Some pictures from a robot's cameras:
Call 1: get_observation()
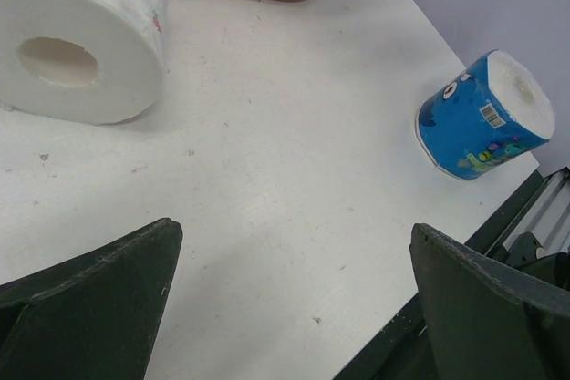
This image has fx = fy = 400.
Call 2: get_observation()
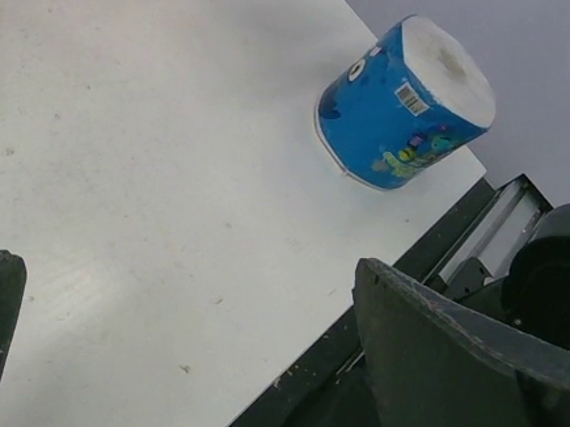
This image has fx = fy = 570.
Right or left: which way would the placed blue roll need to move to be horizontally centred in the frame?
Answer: left
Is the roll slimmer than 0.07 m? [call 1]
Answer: Nope.
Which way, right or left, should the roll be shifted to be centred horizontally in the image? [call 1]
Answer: left
